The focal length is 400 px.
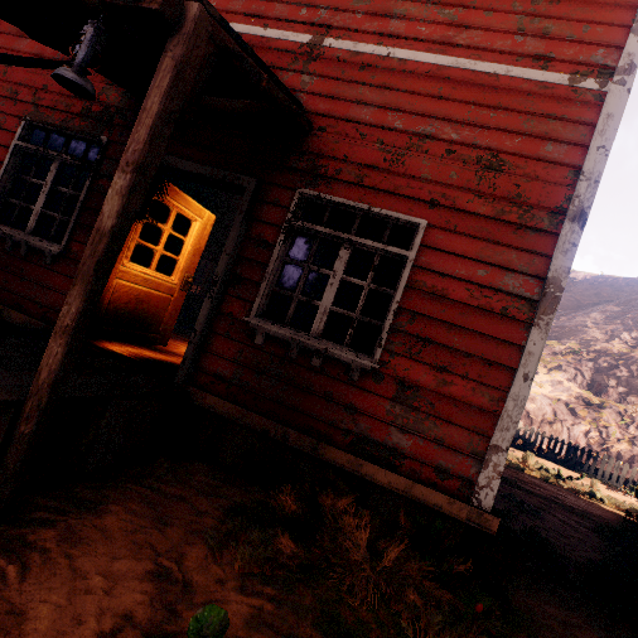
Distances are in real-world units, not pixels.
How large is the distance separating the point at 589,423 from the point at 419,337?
71.0ft

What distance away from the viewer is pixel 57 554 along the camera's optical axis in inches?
91.5

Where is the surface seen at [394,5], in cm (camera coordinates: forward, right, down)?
(433, 82, -334)

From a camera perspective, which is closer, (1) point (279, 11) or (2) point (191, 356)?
(2) point (191, 356)

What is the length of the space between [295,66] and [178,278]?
10.7 ft

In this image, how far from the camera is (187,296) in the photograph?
11.6 meters

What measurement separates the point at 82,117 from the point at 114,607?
550 cm

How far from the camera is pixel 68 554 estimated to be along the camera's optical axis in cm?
236

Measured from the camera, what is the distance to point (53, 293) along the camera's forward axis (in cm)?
508

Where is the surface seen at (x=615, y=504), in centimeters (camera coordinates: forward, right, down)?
(1020, 803, 503)

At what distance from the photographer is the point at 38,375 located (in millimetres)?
2561

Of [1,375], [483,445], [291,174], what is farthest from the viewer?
[291,174]

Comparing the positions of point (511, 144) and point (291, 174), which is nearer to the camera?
point (511, 144)

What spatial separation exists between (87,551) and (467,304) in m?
3.33

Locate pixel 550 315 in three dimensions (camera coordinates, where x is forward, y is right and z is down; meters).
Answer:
(3.42, 2.05, -0.02)

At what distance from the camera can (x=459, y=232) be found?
12.4 feet

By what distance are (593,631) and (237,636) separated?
10.6 feet

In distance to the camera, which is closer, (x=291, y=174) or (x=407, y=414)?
(x=407, y=414)

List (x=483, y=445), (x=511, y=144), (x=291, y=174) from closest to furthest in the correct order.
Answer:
1. (x=483, y=445)
2. (x=511, y=144)
3. (x=291, y=174)

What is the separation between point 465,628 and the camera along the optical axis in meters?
2.76

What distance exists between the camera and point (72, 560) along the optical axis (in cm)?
231

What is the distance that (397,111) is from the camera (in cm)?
415

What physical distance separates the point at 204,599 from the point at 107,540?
0.75 m
